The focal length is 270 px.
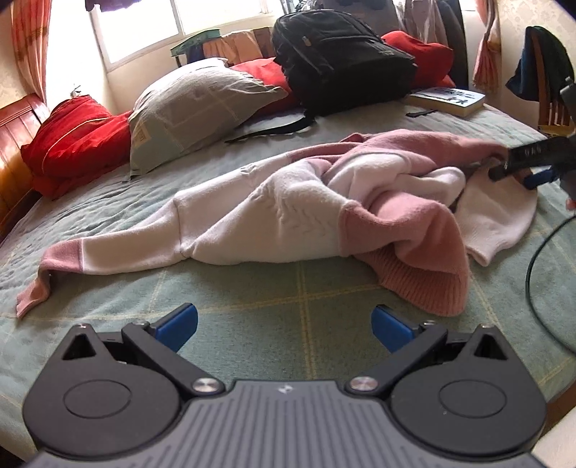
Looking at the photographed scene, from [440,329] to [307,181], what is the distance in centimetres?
14.4

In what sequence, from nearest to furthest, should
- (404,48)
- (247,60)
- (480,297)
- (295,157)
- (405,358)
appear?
1. (405,358)
2. (480,297)
3. (295,157)
4. (404,48)
5. (247,60)

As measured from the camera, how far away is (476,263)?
0.211 metres

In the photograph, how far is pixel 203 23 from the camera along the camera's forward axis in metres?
1.686

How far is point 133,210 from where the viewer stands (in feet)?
1.453

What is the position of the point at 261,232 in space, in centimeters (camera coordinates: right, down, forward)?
(-2.1, -0.9, 23.6)

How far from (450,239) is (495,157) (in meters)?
0.255

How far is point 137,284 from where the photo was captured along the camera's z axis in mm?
281

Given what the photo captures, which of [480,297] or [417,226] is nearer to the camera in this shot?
[417,226]

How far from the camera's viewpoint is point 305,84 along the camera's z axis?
1.864ft

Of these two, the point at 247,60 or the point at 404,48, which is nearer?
the point at 404,48

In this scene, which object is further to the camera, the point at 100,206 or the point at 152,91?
the point at 152,91

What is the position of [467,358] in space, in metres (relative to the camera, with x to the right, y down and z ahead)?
(0.056, 0.035, 0.062)

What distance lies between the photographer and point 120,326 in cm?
23.5

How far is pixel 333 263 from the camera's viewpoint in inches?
9.84

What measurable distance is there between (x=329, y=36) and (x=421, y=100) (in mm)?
309

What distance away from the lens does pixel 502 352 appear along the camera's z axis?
0.202 ft

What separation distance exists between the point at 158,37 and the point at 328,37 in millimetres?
2171

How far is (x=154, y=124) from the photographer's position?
598 millimetres

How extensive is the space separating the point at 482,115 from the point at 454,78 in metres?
1.402

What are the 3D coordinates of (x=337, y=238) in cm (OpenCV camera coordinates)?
(3.6, -0.3, 18.2)

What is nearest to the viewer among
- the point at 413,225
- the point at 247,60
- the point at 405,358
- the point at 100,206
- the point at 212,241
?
the point at 405,358

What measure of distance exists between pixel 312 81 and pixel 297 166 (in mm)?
447
